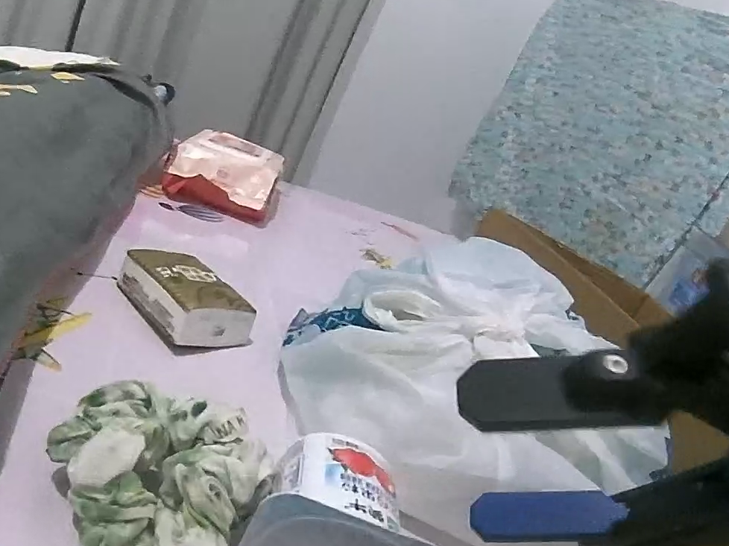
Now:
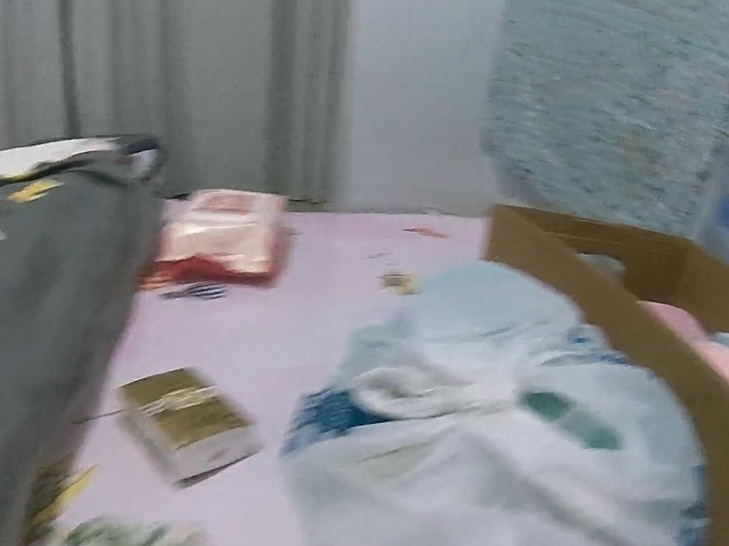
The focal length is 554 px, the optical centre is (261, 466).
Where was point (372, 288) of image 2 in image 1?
[355, 256]
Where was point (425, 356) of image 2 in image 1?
[438, 287]
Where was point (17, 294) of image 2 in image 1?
[47, 139]
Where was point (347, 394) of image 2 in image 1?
[352, 310]
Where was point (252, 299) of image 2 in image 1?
[245, 230]
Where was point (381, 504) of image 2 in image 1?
[397, 390]
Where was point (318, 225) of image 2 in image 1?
[304, 195]
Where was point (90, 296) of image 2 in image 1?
[105, 172]
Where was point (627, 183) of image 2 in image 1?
[584, 251]
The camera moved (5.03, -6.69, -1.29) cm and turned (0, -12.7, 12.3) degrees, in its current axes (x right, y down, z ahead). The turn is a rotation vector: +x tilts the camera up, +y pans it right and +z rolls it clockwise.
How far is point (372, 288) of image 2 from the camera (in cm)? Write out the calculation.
In image 1: (355, 256)
Lens distortion: too large to triangulate
Depth: about 50.8 cm
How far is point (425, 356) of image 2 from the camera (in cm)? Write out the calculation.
In image 1: (438, 287)
Lens distortion: too large to triangulate
Depth: about 26.3 cm
